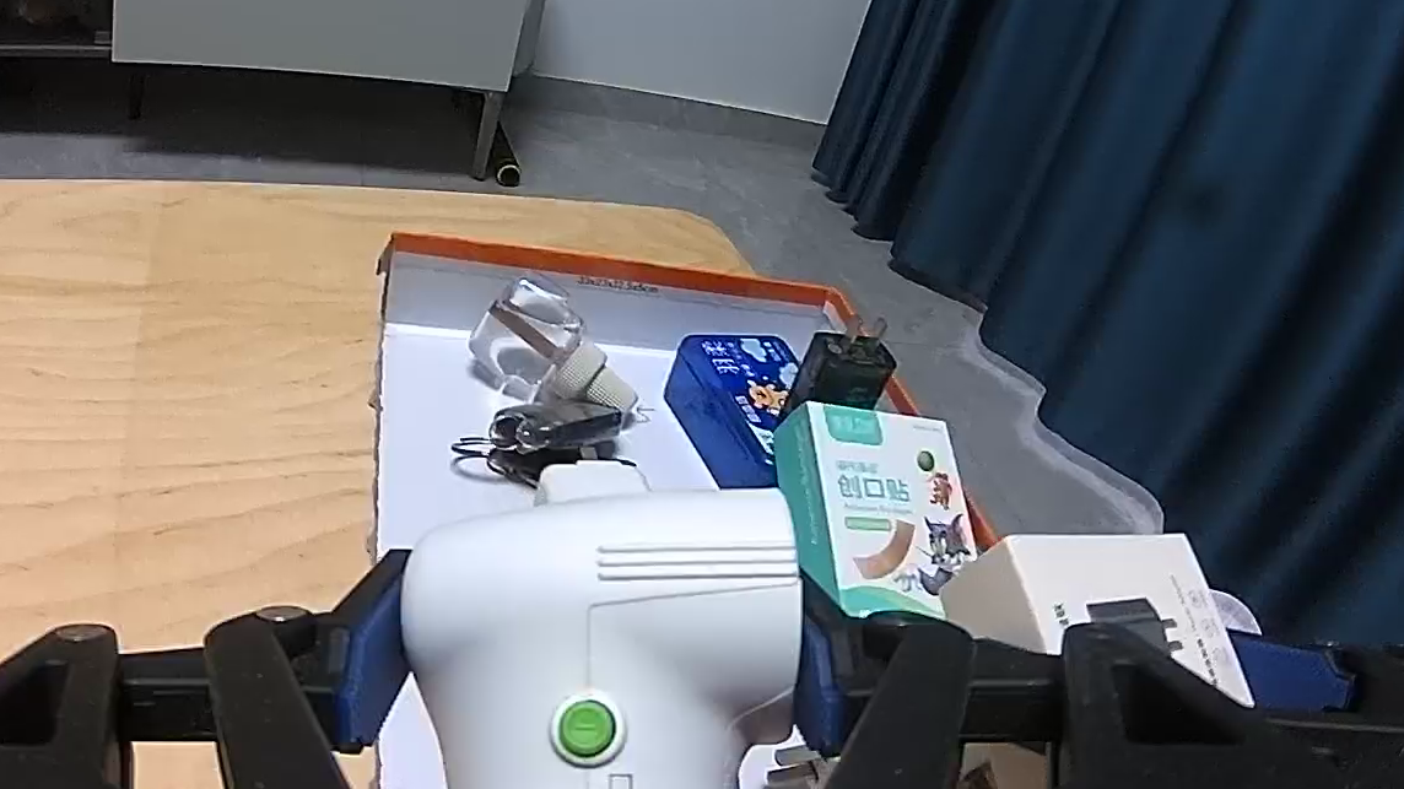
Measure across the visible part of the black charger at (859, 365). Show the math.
Actual size ≈ 4.2 cm
Endpoints: (796, 373), (896, 362)
Size in the image = √((896 - 796)² + (373 - 362)²) = 101 px
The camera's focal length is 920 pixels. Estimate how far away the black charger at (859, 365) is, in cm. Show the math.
Distance = focal length · actual size / size in the image = 920 · 4.2 / 101 = 38.3 cm
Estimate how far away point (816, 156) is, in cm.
186.5
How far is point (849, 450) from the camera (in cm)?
33.8
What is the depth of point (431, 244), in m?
0.419
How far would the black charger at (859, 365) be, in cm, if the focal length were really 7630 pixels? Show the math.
Distance = focal length · actual size / size in the image = 7630 · 4.2 / 101 = 317.3 cm
